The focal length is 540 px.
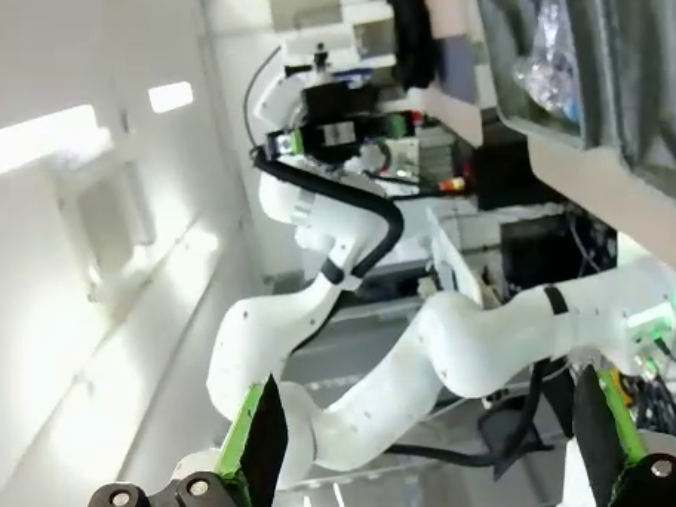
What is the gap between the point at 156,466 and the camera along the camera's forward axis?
279.1 centimetres

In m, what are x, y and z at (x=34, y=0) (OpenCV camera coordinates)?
(-1.621, -1.302, 2.336)

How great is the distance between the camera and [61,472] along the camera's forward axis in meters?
1.970

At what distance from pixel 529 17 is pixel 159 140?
366.9cm

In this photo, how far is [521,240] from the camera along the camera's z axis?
2.678 metres

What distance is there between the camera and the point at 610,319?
749 mm

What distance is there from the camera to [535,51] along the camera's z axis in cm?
63.7

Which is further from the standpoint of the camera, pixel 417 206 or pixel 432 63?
pixel 417 206

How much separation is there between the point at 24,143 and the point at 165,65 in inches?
93.35

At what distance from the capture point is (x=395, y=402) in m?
0.802

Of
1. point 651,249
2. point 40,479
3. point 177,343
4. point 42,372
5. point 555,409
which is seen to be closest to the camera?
point 651,249

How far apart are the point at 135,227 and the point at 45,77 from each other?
1.155m

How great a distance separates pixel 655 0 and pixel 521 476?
3.298 meters

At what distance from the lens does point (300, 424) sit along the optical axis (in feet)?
2.647

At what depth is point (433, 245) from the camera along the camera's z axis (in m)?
2.772

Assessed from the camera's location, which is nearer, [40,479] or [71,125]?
[40,479]

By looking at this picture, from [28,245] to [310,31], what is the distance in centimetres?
464.5

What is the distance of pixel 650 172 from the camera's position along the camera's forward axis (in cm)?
42.5

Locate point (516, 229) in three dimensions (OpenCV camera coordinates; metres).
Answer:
(0.908, -0.124, 2.678)

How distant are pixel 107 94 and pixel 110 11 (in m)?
0.702

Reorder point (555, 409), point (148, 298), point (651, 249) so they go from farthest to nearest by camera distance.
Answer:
point (148, 298) > point (555, 409) > point (651, 249)

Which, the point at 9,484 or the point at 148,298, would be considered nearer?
the point at 9,484

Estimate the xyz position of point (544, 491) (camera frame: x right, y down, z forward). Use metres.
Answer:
(1.250, 1.483, 2.981)
